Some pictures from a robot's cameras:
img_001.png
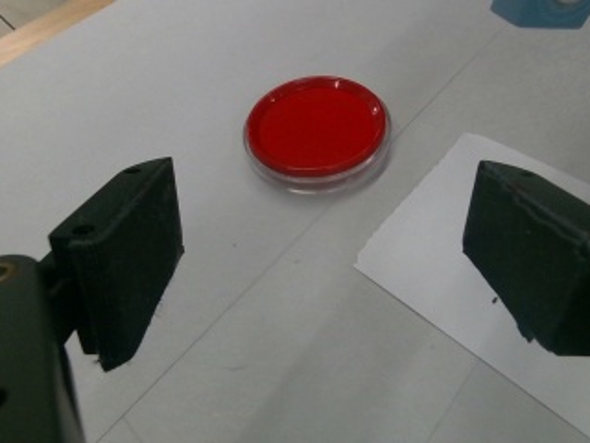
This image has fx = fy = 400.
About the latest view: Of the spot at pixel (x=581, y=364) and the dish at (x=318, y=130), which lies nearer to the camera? the spot at pixel (x=581, y=364)
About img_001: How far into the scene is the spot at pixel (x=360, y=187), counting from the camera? ~20.6 centimeters
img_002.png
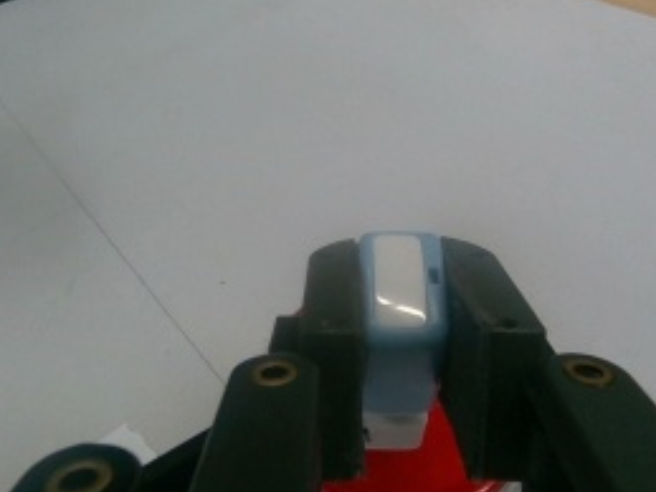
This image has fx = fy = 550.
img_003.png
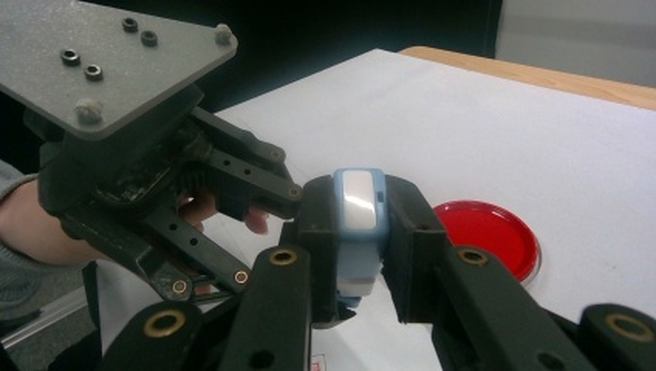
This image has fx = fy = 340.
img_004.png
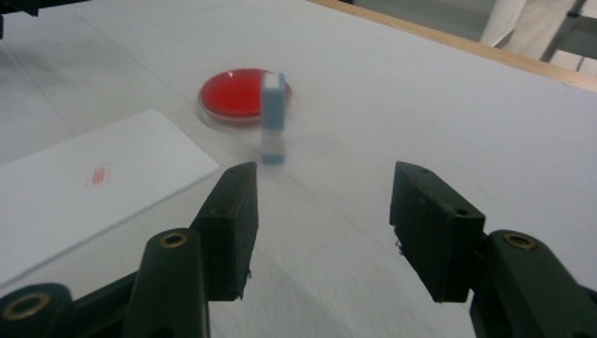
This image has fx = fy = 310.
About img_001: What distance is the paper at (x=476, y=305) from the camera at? ~16.4 centimeters
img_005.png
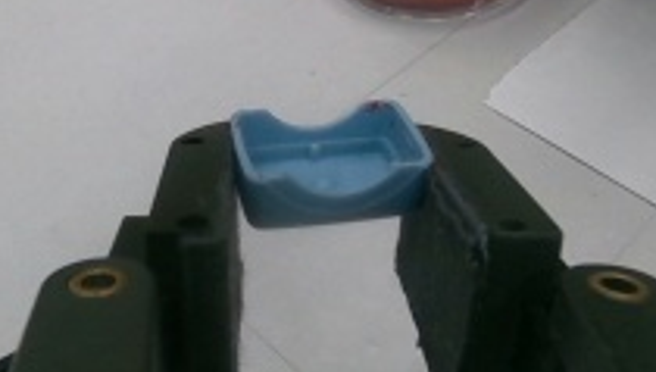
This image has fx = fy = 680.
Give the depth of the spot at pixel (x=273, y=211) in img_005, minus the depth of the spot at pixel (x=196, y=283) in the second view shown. -9.8 centimeters
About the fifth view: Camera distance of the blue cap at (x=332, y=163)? ~11.3 centimeters
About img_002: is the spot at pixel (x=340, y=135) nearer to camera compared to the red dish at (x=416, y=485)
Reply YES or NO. NO
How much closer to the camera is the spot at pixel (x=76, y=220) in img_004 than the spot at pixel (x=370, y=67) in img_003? 35.8 centimeters
